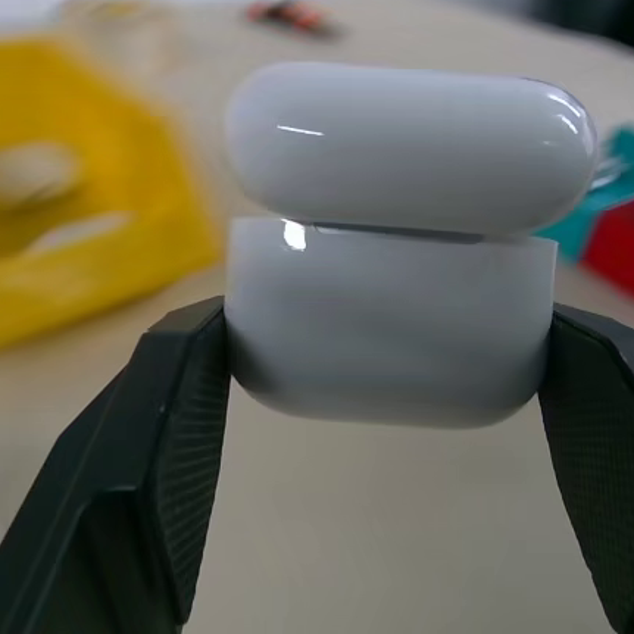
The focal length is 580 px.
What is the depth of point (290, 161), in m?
0.078
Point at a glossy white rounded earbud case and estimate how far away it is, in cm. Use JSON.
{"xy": [392, 303], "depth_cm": 8.5}
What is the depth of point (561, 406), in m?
0.084
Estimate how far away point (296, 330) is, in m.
0.086
